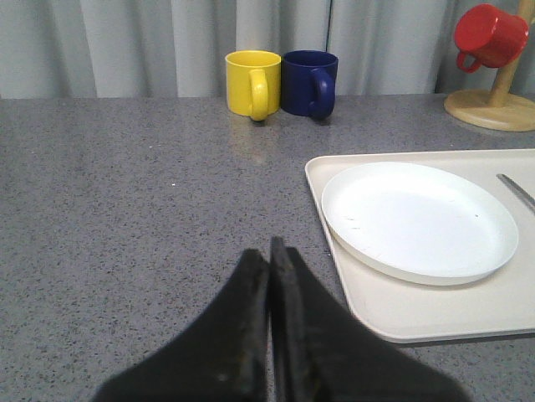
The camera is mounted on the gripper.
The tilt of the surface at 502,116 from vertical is 89 deg.
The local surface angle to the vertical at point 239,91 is 3 deg.
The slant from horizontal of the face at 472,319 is 1 deg.
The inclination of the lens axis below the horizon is 36 deg.
